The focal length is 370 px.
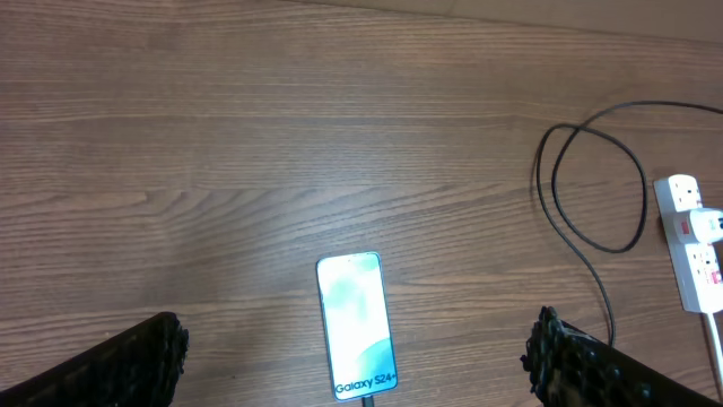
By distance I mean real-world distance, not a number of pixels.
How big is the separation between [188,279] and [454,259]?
1.040 feet

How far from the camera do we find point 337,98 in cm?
47.4

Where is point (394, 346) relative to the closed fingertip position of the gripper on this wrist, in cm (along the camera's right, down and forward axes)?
(3.9, 13.5, 34.0)

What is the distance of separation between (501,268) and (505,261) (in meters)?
0.01

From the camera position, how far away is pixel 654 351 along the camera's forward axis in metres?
0.53

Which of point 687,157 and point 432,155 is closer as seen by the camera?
point 432,155

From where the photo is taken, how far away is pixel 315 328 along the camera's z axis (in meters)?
0.42

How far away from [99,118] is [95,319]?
215mm

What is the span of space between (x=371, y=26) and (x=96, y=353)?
1.703 ft

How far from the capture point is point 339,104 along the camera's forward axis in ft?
1.55

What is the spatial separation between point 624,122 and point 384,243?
45.7 centimetres

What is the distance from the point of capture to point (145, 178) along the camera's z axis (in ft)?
1.32

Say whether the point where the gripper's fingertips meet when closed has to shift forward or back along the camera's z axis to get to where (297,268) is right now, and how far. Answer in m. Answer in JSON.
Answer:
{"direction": "forward", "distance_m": 0.329}

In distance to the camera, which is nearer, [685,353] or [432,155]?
[432,155]

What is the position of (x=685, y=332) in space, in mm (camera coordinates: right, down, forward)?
(482, 192, 544)

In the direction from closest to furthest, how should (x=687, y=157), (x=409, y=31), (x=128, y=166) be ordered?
1. (x=128, y=166)
2. (x=409, y=31)
3. (x=687, y=157)

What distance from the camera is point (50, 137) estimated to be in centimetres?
38.6

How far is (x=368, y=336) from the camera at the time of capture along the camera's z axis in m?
0.42

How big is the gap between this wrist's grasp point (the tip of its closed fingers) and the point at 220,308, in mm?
348

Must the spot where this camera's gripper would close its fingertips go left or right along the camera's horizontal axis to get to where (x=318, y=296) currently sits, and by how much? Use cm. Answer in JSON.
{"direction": "left", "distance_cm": 5.0}

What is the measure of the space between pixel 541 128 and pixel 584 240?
17.5 centimetres

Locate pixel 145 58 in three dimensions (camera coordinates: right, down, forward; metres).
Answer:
(-0.253, -0.170, 0.424)

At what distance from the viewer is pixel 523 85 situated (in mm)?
553

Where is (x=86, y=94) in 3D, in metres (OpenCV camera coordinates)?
(-0.305, -0.121, 0.402)

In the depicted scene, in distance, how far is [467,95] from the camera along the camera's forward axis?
524mm

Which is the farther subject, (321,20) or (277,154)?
(321,20)

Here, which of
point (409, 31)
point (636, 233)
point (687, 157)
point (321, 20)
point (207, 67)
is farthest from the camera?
point (687, 157)
